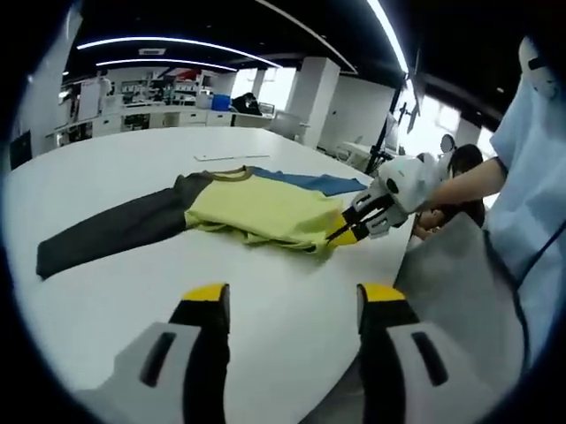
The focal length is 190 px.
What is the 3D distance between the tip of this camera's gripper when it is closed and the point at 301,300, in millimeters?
104

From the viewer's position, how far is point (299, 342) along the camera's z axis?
15.7 cm

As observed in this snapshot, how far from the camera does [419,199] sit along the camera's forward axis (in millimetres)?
198

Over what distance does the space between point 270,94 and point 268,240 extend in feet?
20.315

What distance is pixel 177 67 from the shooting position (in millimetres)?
4241

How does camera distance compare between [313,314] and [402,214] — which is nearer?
[313,314]

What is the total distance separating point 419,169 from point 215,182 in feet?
1.298

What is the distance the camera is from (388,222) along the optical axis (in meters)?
0.248

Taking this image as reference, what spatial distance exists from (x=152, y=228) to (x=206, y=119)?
7.881ft

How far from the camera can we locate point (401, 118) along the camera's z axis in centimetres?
156.1

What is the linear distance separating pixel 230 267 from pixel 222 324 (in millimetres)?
165

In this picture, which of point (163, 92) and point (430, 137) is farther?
point (163, 92)

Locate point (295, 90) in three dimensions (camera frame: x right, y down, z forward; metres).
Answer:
(0.109, -3.037, 4.151)

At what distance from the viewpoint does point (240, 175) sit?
1.527 feet

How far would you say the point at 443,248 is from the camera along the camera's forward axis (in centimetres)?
25.4

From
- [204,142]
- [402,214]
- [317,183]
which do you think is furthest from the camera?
[204,142]

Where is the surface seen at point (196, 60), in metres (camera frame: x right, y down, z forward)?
(-3.347, -5.200, 4.371)

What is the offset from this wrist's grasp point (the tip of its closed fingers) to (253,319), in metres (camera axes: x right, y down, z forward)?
(-0.038, 0.067, 0.045)

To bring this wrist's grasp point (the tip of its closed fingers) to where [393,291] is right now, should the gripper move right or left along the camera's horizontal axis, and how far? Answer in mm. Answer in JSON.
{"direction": "right", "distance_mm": 63}

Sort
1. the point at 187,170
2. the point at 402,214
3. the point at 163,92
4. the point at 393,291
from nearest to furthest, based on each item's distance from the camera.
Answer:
the point at 393,291
the point at 402,214
the point at 187,170
the point at 163,92

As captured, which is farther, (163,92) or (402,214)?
(163,92)

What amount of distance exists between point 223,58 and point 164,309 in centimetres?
743.2

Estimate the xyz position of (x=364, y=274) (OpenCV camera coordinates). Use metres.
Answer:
(0.119, 0.108, 0.274)

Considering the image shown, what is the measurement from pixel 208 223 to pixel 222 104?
270.2cm

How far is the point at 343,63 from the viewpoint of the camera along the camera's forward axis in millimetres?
3613

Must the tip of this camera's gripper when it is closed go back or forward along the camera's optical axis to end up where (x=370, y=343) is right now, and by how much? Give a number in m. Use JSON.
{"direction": "back", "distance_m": 0.061}

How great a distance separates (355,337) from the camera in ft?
0.561
